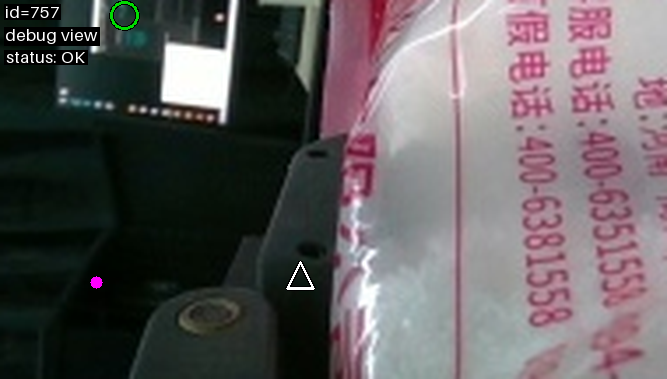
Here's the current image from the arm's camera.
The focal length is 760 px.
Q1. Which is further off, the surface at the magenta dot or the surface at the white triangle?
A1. surface at the magenta dot

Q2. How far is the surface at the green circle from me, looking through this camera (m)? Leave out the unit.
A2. 1.81

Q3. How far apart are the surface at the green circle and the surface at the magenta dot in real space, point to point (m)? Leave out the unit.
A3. 0.62

